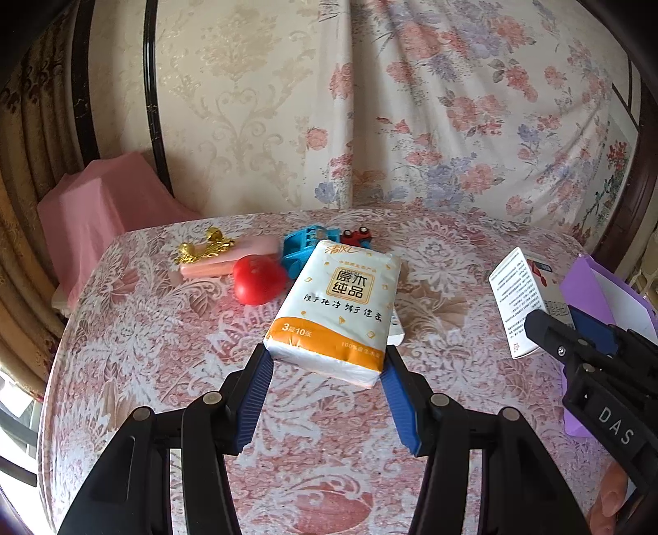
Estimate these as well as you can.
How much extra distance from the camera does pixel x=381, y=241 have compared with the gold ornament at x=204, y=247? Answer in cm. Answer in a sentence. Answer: Subtracting the depth of the gold ornament at x=204, y=247 from that of pixel x=381, y=241 gives 8.8 cm.
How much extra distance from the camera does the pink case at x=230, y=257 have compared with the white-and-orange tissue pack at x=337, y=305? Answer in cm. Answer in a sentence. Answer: Subtracting the depth of the white-and-orange tissue pack at x=337, y=305 from that of the pink case at x=230, y=257 gives 20.4 cm.
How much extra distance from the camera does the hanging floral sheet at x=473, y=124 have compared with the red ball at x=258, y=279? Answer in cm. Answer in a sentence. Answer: Subtracting the depth of the red ball at x=258, y=279 from that of the hanging floral sheet at x=473, y=124 gives 23.5 cm.
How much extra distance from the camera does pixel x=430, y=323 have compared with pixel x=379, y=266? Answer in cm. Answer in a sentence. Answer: Subtracting the depth of pixel x=379, y=266 from that of pixel x=430, y=323 gives 16.5 cm.
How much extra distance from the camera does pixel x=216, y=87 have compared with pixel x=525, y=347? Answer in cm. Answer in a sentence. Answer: Subtracting the depth of pixel x=525, y=347 from that of pixel x=216, y=87 gives 36.5 cm.
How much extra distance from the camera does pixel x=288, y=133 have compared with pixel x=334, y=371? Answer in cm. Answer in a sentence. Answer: Subtracting the depth of pixel x=334, y=371 from that of pixel x=288, y=133 gives 51.3 cm.
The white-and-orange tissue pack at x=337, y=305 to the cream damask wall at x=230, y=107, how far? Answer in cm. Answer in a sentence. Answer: Taking depth into account, the white-and-orange tissue pack at x=337, y=305 and the cream damask wall at x=230, y=107 are 70.3 cm apart.
